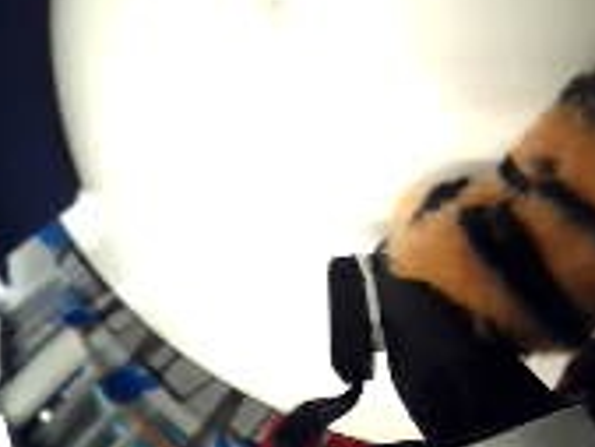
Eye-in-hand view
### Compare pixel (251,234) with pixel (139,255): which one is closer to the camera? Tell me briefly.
Pixel (251,234) is nearer.

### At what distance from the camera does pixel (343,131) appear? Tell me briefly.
Estimated at 71 mm.

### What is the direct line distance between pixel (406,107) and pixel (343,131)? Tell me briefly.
Somewhere around 19 mm.

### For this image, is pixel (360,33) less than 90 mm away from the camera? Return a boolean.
true

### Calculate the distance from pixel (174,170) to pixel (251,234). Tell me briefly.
Estimated: 45 mm.

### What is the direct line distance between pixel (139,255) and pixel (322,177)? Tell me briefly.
The distance is about 156 mm.

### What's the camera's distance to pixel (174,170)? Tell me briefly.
113 mm, roughly.

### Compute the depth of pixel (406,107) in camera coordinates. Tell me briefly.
Depth: 61 mm.

